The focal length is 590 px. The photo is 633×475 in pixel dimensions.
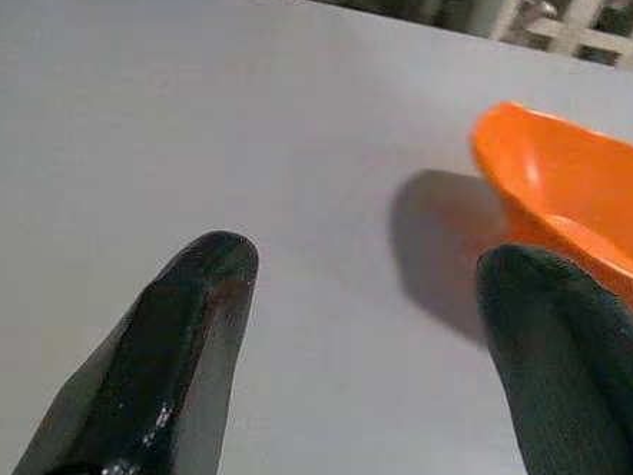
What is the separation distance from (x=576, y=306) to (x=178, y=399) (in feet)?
0.166

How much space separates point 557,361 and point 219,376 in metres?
0.045

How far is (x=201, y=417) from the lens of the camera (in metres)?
0.073

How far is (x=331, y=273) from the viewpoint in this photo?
290mm

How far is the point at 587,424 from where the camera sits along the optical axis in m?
0.067

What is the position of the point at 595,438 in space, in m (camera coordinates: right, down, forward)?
(0.031, 0.023, 0.066)

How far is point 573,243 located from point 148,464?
0.885ft

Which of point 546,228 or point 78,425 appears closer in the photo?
point 78,425

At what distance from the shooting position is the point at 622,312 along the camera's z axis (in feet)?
0.242

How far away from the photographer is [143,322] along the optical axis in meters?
0.071

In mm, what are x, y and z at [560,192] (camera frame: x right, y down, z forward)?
(163, -30, 384)

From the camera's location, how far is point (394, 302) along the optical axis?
0.937 ft

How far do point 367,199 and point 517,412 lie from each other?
264 mm

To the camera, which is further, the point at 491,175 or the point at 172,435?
the point at 491,175

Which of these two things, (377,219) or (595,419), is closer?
(595,419)

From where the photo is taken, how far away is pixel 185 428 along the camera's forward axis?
6.5 centimetres

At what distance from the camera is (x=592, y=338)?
70mm

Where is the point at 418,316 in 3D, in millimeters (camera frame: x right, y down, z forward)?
(49, 38, 281)

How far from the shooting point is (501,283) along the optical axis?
94mm
